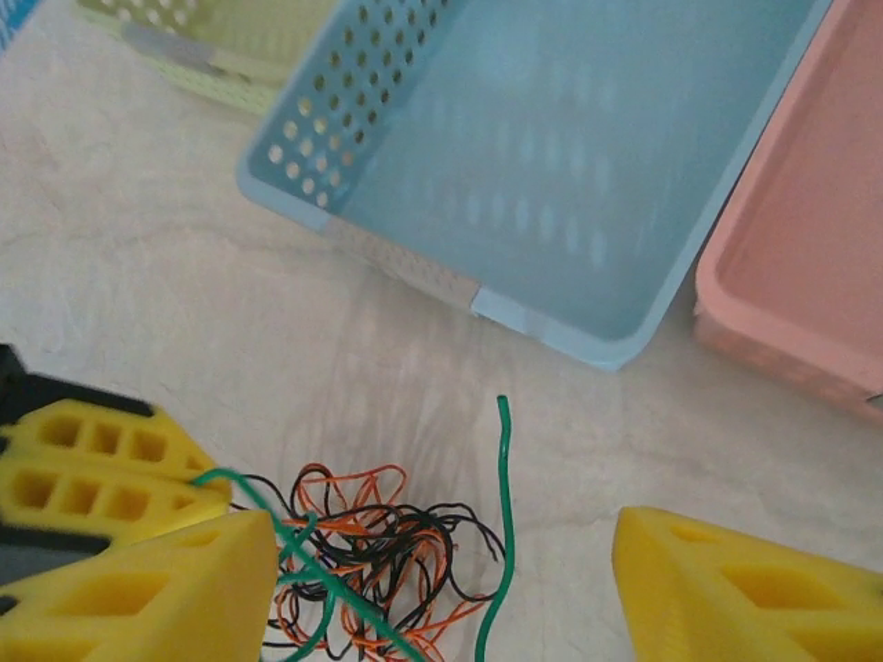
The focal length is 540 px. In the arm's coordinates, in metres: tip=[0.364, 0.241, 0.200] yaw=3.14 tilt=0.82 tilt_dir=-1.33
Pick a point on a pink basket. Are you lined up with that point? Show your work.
Pink basket: pixel (789, 279)
Where the gripper would land if lowered vertically: (538, 522)
Gap right in the image ≈ 0.128 m
Gap up in the image ≈ 0.109 m
Image right, in the arm's axes = (cos(yaw), sin(yaw)) = (cos(3.14), sin(3.14)) = (-1.000, 0.002)
Image up, in the arm's axes = (-sin(yaw), cos(yaw)) = (-0.002, -1.000)
Move = gap right × image right + gap up × image up = 0.128 × (-1.000, 0.002) + 0.109 × (-0.002, -1.000) = (-0.128, -0.109) m
Goal = tip + move = (0.364, 0.241) + (-0.128, -0.109) = (0.236, 0.132) m
Distance to move = √((-0.128)² + (-0.109)²) = 0.168 m
Lined up (within 0.02 m)? 0.168 ≥ 0.02, so no
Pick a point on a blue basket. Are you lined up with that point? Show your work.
Blue basket: pixel (534, 157)
Where the gripper would land if lowered vertically: (538, 522)
Gap right in the image ≈ 0.013 m
Gap up in the image ≈ 0.198 m
Image right, in the arm's axes = (cos(yaw), sin(yaw)) = (cos(3.14), sin(3.14)) = (-1.000, 0.002)
Image up, in the arm's axes = (-sin(yaw), cos(yaw)) = (-0.002, -1.000)
Move = gap right × image right + gap up × image up = 0.013 × (-1.000, 0.002) + 0.198 × (-0.002, -1.000) = (-0.013, -0.198) m
Goal = tip + move = (0.364, 0.241) + (-0.013, -0.198) = (0.351, 0.043) m
Distance to move = √((-0.013)² + (-0.198)²) = 0.198 m
Lined up (within 0.02 m)? 0.198 ≥ 0.02, so no
